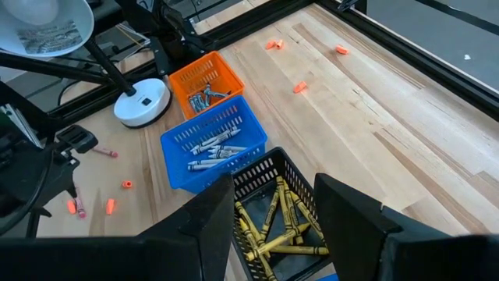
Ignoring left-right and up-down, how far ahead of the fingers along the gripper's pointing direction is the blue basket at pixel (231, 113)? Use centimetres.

33.0 cm.

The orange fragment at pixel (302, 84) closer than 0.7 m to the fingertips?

Yes.

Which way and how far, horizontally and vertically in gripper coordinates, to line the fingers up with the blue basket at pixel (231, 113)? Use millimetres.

Left 51 mm, then down 55 mm.

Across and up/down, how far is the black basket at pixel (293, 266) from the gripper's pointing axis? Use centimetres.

Right 3.7 cm, then down 19.5 cm.

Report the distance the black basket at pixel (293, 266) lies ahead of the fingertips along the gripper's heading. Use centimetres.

13.7 cm.

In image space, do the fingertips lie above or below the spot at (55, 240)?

Above.

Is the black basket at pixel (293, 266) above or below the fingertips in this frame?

Below.

